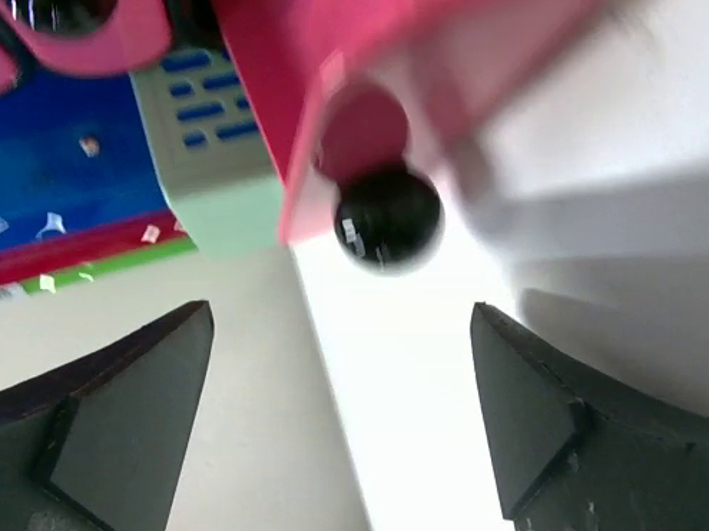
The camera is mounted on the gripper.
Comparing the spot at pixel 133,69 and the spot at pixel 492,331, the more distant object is the spot at pixel 133,69.
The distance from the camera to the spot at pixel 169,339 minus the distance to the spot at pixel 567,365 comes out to 2.1 cm.
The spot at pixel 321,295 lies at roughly 50.0 cm from the camera.
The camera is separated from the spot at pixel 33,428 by 7.2 cm.
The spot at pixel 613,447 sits 6.7 cm from the camera.
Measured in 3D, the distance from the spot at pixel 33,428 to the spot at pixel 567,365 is 8.3 cm.
